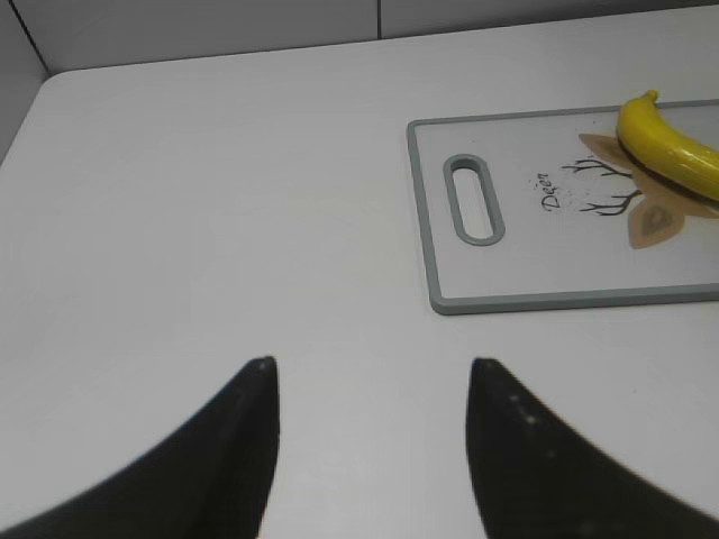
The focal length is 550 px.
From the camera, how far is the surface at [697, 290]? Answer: 0.398 metres.
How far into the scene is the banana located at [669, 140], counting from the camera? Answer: 0.454 metres.
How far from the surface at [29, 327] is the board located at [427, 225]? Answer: 0.313 metres.
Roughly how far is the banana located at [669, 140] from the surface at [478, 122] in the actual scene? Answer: 0.164 metres.
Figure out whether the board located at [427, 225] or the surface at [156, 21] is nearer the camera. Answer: The board located at [427, 225].
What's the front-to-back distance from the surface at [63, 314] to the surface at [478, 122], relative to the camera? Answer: 0.113 metres.
